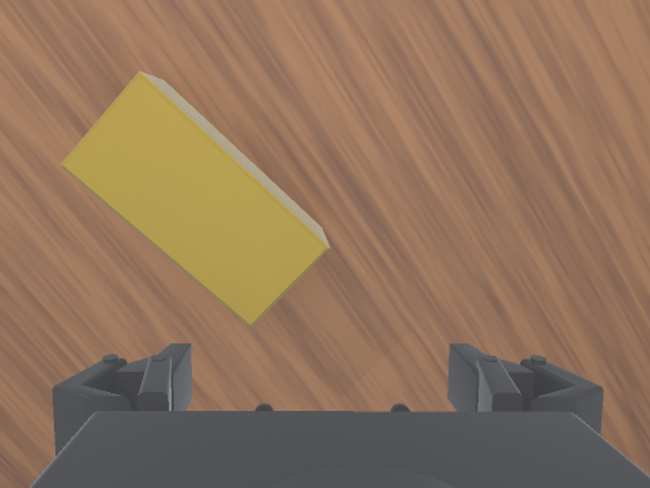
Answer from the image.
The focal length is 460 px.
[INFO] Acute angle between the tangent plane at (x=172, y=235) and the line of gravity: 90°
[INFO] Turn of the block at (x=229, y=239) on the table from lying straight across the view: 44°
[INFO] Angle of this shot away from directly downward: 16°
